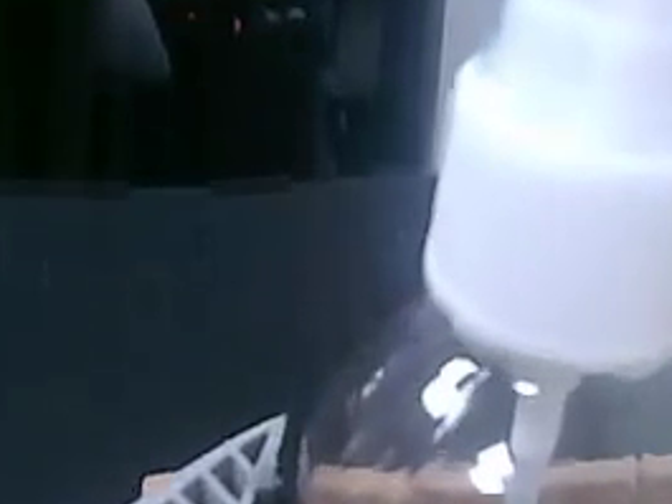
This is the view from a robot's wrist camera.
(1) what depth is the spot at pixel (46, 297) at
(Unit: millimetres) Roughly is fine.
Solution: I'd say 288 mm.
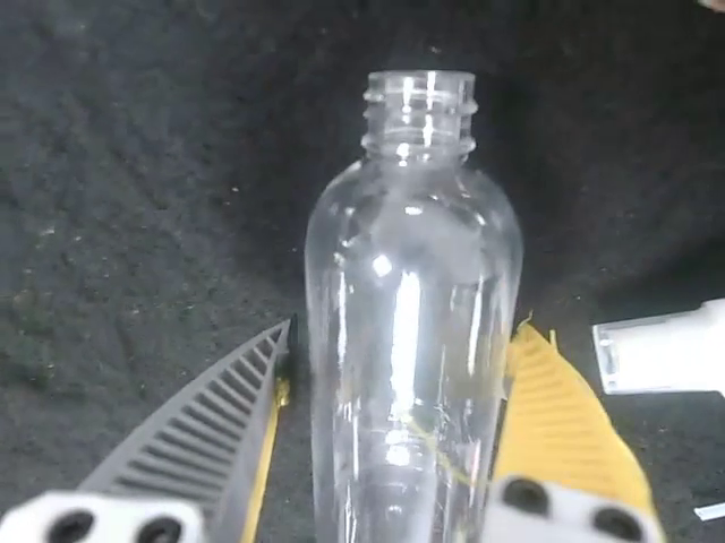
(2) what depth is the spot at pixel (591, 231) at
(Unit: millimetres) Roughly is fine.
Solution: I'd say 124 mm.
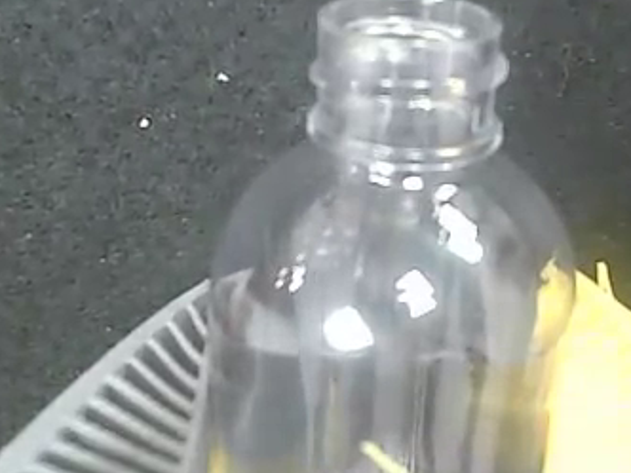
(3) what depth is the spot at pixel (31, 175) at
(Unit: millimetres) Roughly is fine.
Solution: I'd say 151 mm.
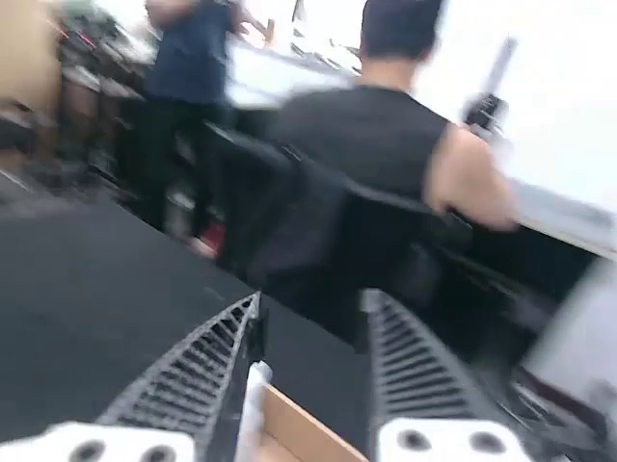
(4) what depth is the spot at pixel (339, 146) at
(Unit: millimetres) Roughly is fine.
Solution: I'd say 746 mm.
